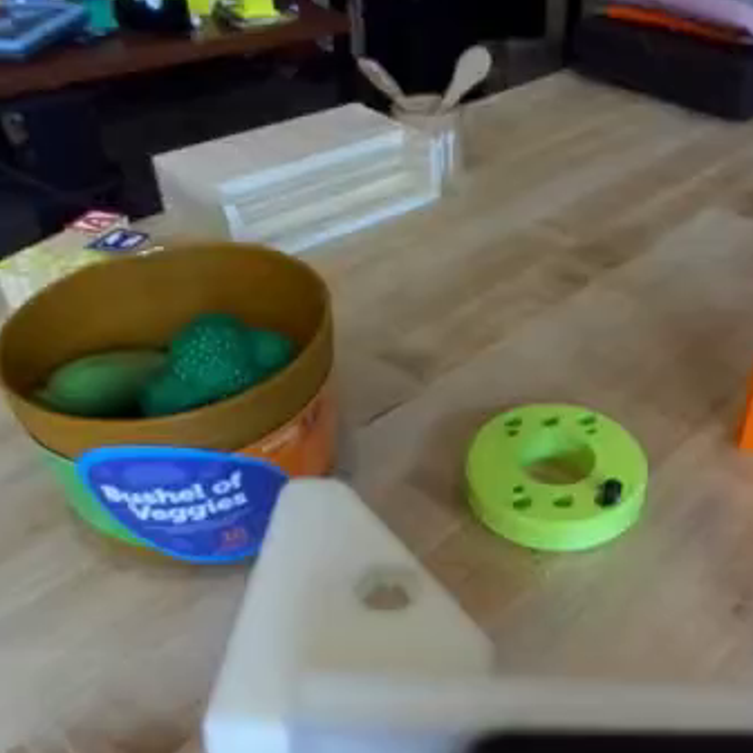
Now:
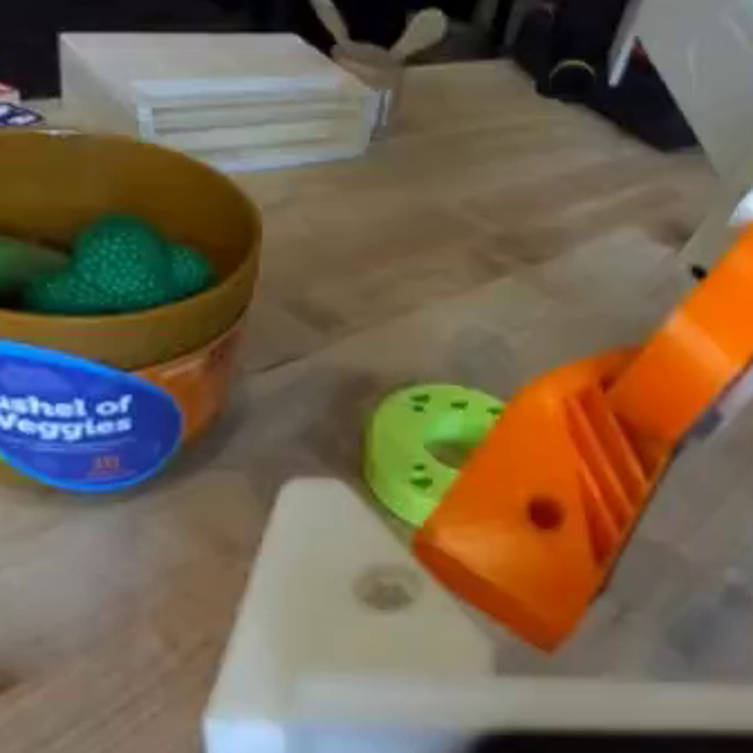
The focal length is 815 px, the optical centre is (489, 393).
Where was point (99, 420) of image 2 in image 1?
[218, 498]
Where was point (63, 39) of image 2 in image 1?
[156, 160]
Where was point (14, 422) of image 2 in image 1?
[149, 513]
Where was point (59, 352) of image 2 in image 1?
[171, 447]
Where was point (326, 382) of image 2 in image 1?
[425, 423]
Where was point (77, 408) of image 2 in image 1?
[196, 492]
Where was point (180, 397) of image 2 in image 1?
[284, 465]
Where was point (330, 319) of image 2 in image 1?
[423, 362]
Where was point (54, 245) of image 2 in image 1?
[163, 351]
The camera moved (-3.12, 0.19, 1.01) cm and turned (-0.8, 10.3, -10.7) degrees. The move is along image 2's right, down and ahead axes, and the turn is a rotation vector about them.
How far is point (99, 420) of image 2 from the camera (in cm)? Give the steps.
Match in image 1: (218, 498)
Lens distortion: small
With the camera's turn undone = (218, 498) rotated by (0.8, -10.3, 10.7) degrees = (29, 424)
Parallax in x = 29 − 99 = -70 px
Pixels from centre = 29 − 489 = -460 px
Depth = (focal length × move right − pixels from centre × move ahead) / parallax = (815 × (-3.12) − (-460) × 1.01) / (-70) = (-2542.8 − (-464.6)) / (-70) = -2078.2 / (-70) = 29.7 cm
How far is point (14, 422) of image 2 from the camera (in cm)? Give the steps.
Match in image 1: (149, 513)
Lens distortion: small
With the camera's turn undone = (149, 513) rotated by (0.8, -10.3, 10.7) degrees = (-55, 427)
Parallax in x = -55 − 14 = -69 px
Pixels from centre = -55 − 489 = -544 px
Depth = (focal length × move right − pixels from centre × move ahead) / parallax = (815 × (-3.12) − (-544) × 1.01) / (-69) = (-2542.8 − (-549.44)) / (-69) = -1993.36 / (-69) = 28.9 cm
